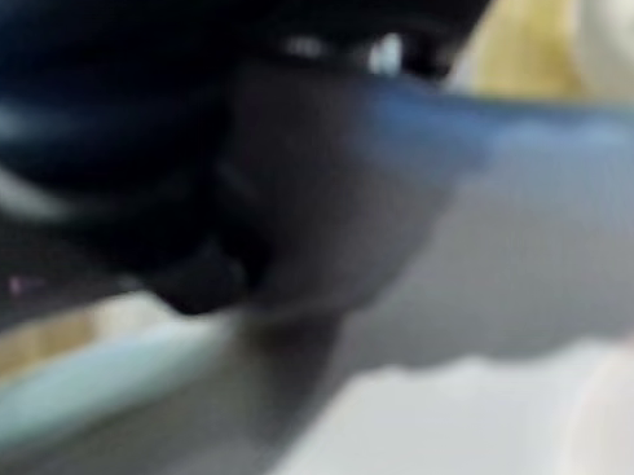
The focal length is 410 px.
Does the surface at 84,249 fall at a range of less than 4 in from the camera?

yep

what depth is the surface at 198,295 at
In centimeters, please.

8 cm

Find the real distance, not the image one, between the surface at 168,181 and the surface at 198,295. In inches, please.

1 in

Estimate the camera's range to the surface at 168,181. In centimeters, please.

6 cm

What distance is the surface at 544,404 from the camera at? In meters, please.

0.09 m

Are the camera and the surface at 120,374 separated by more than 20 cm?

nope

